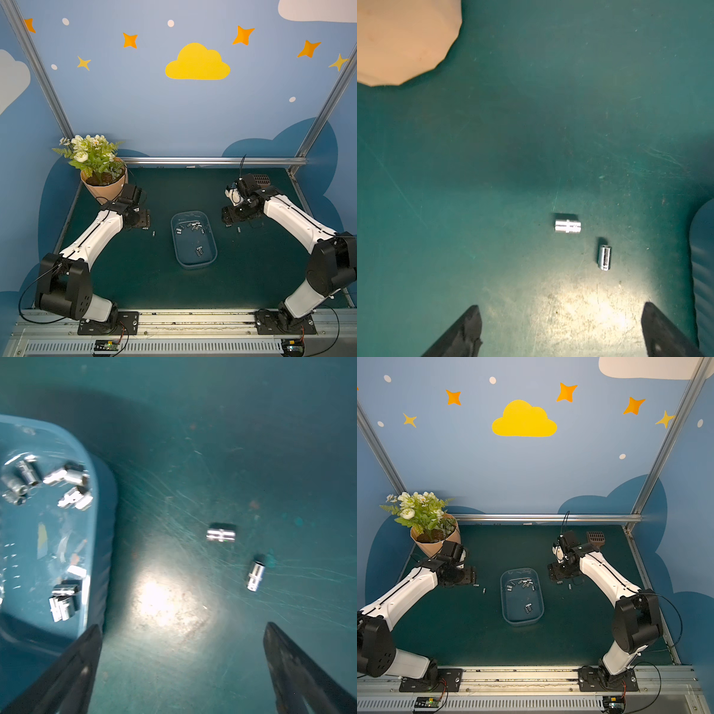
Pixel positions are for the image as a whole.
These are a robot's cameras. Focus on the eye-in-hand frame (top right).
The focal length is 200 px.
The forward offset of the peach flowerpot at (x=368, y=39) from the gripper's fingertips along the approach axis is 10.2 cm.
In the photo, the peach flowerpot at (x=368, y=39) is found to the left of the gripper.
